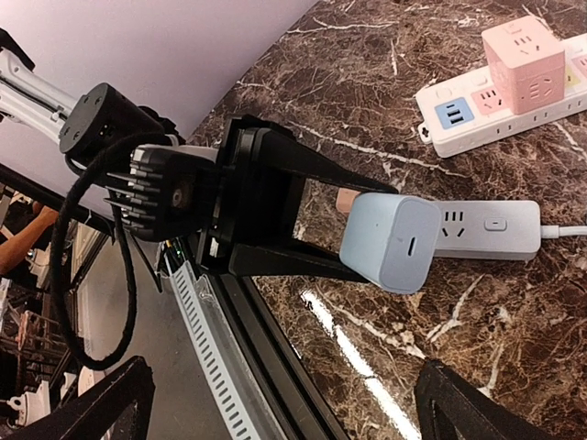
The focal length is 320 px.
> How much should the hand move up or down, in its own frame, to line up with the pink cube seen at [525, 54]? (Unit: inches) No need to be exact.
up 5 inches
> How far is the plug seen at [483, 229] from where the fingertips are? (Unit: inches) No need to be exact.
8 inches
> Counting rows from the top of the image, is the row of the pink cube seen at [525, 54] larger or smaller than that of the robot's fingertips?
smaller
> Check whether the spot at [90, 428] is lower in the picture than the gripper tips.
yes
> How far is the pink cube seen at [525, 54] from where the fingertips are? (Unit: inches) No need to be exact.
11 inches
